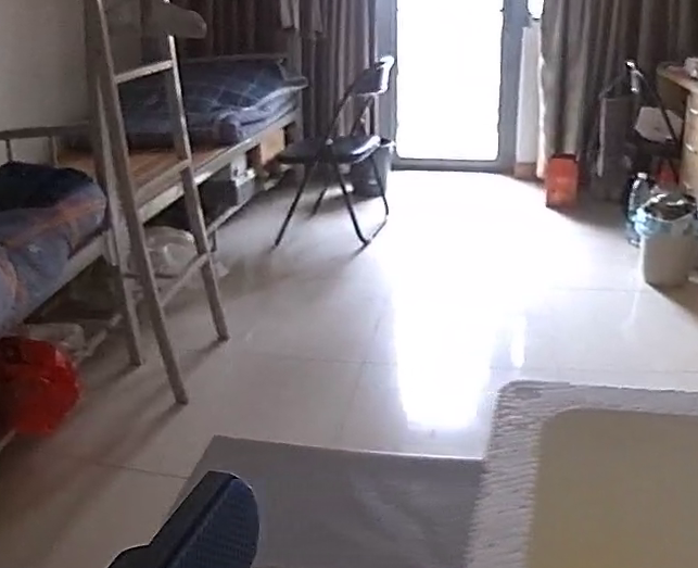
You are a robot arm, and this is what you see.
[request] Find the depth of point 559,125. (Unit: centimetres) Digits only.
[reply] 325.1
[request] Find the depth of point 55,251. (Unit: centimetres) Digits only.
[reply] 147.6
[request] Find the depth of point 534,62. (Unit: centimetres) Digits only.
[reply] 331.8
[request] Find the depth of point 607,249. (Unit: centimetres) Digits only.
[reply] 259.9
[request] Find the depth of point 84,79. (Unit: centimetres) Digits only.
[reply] 298.2
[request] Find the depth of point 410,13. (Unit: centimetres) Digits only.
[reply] 342.0
